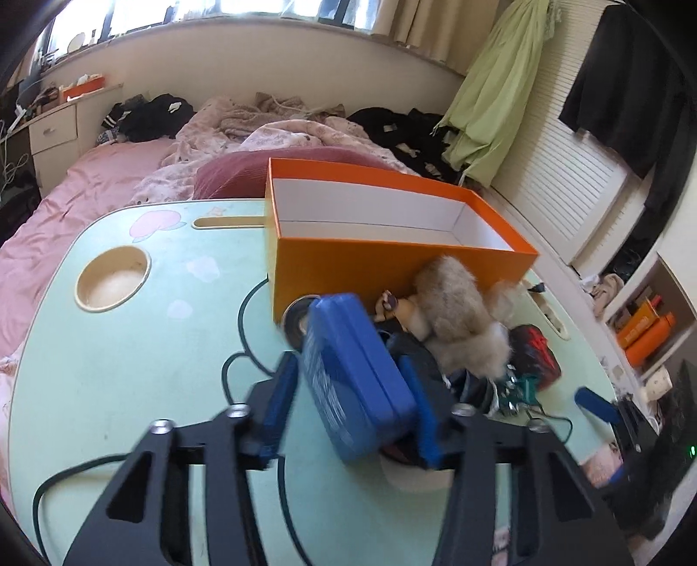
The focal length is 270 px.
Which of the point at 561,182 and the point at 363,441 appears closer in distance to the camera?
the point at 363,441

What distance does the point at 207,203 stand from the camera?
0.256m

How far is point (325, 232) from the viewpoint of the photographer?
0.253 m

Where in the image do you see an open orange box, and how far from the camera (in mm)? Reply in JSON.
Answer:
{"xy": [392, 261], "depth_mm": 161}

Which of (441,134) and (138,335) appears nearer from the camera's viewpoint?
(138,335)

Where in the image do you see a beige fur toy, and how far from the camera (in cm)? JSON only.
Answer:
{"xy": [458, 314], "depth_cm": 14.0}

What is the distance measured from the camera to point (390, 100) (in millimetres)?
1135

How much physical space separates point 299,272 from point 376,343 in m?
0.072

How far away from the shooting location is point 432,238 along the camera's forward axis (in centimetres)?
30.2

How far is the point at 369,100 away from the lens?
1.119m

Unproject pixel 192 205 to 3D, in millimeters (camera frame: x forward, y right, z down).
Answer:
(248, -170, -94)

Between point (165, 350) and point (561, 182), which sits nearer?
point (165, 350)

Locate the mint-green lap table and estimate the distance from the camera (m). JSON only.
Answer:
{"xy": [131, 348], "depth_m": 0.125}

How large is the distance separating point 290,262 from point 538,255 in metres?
0.225

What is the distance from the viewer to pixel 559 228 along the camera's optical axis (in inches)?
29.05

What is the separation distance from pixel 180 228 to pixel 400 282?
0.207 meters

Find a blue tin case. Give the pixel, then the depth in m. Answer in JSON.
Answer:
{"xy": [357, 379], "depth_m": 0.087}

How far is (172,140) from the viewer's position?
2.654 ft

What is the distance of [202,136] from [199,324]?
2.951ft

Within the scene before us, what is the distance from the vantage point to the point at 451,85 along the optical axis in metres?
1.078

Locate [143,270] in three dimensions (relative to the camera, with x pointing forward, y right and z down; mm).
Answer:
(172, -168, -17)
